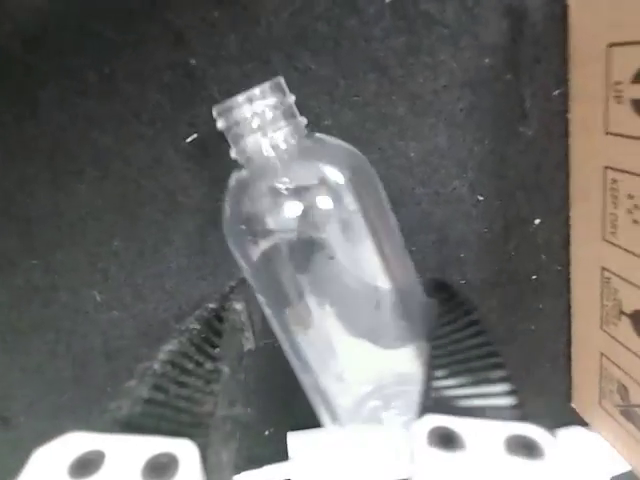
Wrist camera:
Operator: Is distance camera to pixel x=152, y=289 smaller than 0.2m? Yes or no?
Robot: Yes.
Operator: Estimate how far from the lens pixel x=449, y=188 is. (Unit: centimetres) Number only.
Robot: 14.0
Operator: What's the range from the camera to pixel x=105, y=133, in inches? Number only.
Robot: 4.8
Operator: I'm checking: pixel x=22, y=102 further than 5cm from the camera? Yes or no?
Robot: Yes.
